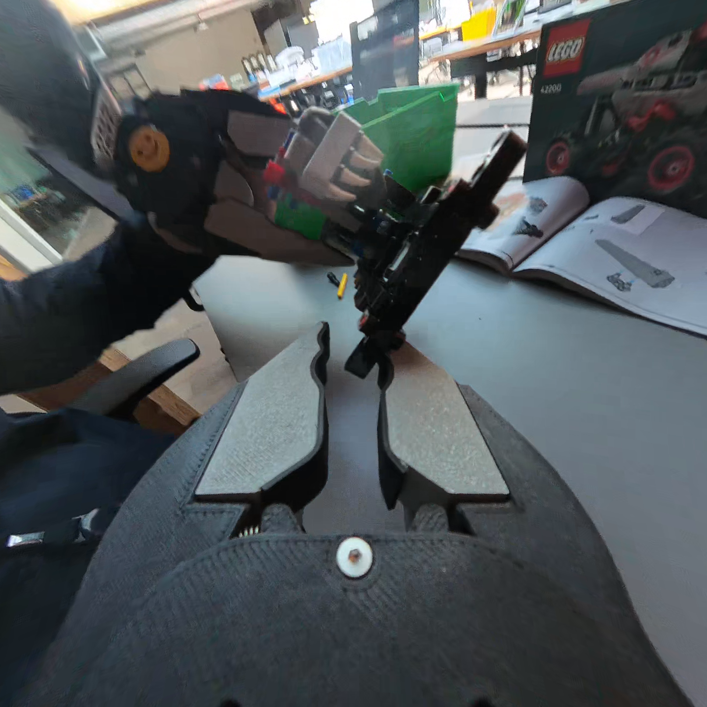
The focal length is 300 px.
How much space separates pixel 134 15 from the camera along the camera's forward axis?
14.616 ft

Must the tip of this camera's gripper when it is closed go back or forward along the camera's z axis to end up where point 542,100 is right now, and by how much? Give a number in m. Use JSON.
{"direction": "forward", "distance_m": 0.115}

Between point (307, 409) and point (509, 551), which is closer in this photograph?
point (509, 551)

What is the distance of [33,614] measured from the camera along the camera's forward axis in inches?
6.80

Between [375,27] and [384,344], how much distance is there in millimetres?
1888

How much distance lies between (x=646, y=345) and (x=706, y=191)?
0.153 meters

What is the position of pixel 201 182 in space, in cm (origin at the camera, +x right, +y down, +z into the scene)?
(-9.7, -11.0, 19.1)

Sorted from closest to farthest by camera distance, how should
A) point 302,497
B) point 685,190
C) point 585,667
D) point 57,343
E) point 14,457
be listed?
point 585,667
point 302,497
point 685,190
point 14,457
point 57,343

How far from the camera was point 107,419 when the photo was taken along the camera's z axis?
13.13 inches

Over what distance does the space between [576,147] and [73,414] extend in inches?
22.35

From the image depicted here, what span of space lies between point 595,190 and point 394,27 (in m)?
1.562

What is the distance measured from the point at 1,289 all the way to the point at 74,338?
0.070 metres

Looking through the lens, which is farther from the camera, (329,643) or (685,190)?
(685,190)

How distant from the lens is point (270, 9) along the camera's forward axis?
4978 mm

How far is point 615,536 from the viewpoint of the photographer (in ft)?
0.417

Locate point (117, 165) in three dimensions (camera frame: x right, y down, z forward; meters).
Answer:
(-0.148, -0.118, 0.186)

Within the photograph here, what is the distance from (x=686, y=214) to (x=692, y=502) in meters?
0.240

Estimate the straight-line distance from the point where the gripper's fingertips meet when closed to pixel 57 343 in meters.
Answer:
0.324

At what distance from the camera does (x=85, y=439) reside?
29.8 centimetres

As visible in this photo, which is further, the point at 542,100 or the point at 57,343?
the point at 57,343

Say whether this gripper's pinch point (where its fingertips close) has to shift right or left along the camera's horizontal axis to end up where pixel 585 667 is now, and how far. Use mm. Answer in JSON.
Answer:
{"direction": "right", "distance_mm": 31}

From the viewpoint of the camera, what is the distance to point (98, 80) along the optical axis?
148mm

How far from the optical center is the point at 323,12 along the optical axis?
3.888 m

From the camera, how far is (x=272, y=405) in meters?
0.086

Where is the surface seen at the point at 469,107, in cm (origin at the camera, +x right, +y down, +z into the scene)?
(26.1, -55.4, 66.9)

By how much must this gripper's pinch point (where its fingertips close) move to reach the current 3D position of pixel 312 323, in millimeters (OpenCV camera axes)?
(-40, -15, 137)

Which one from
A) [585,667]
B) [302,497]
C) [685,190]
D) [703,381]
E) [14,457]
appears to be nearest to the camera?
[585,667]
